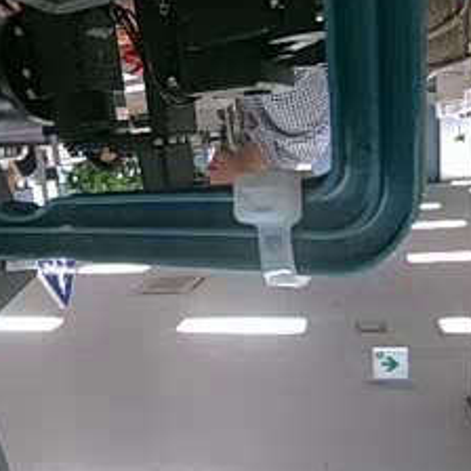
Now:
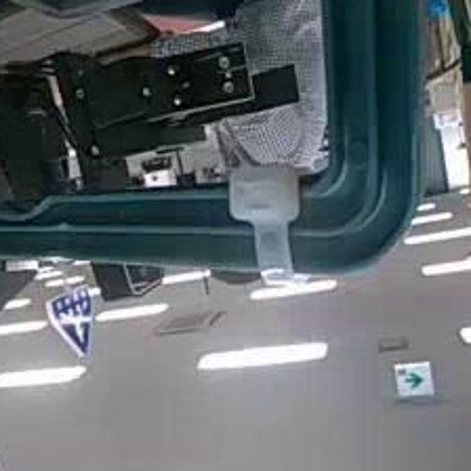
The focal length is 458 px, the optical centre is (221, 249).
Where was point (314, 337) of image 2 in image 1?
[294, 312]
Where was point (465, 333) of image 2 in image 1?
[444, 323]
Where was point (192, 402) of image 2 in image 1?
[169, 364]
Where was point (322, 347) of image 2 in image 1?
[302, 323]
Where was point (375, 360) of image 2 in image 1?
[353, 341]
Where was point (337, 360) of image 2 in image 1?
[316, 337]
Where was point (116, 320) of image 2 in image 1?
[98, 275]
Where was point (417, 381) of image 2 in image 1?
[393, 365]
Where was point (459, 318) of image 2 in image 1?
[439, 308]
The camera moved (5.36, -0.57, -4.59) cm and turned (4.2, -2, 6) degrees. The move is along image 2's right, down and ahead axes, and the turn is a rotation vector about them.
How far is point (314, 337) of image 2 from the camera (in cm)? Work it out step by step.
Match in image 1: (294, 312)
Lens distortion: small
With the camera's turn undone = (294, 312) rotated by (-4.2, 2, -6) degrees = (320, 338)
Shift in x = 320 - 314 = 6 px, too small to triangulate
Depth ~ 379.6 cm
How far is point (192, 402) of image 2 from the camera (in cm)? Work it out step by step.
Match in image 1: (169, 364)
Lens distortion: small
With the camera's turn undone = (169, 364) rotated by (-4.2, 2, -6) degrees = (198, 404)
Shift in x = 198 - 192 = 6 px, too small to triangulate
Depth ~ 354.0 cm
